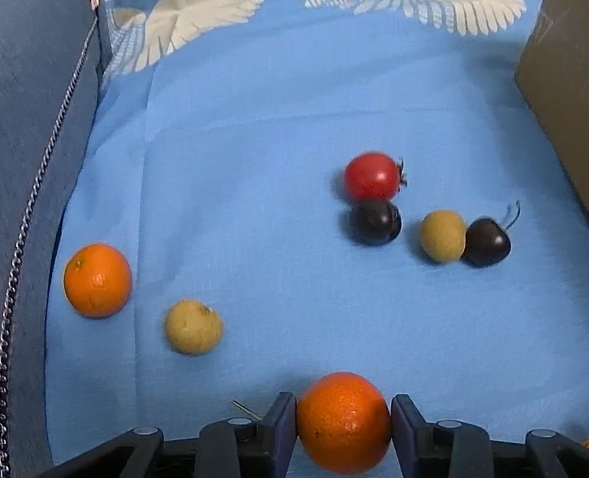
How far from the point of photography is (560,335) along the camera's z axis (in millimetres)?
201

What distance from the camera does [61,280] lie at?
245 millimetres

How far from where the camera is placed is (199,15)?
405mm

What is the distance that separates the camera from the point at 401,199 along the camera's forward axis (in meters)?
0.256

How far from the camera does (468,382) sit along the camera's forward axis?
192 mm

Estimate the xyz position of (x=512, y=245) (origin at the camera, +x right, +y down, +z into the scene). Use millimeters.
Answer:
(130, 1, 236)

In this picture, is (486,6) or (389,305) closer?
(389,305)

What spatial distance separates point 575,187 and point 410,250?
0.141 metres

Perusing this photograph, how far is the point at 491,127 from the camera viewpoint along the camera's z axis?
0.292 meters

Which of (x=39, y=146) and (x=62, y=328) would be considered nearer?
(x=62, y=328)

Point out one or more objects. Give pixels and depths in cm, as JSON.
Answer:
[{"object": "tan longan", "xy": [194, 327], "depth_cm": 19.4}, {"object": "red tomato", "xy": [372, 177], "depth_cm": 23.9}, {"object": "mandarin", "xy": [343, 423], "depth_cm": 12.7}, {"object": "blue cloth", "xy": [301, 116], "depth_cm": 29.9}, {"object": "stemmed cherry", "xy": [487, 241], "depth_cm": 21.8}, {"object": "dark cherry", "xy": [375, 223], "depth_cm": 22.8}]

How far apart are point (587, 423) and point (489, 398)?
0.199ft

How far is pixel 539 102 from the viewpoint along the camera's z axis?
0.293 metres

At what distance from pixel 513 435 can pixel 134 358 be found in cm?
19.7

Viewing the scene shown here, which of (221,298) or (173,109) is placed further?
(173,109)

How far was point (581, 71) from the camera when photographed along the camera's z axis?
0.771ft

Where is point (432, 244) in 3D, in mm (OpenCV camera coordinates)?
(73, 2, 223)

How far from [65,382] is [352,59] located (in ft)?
1.016
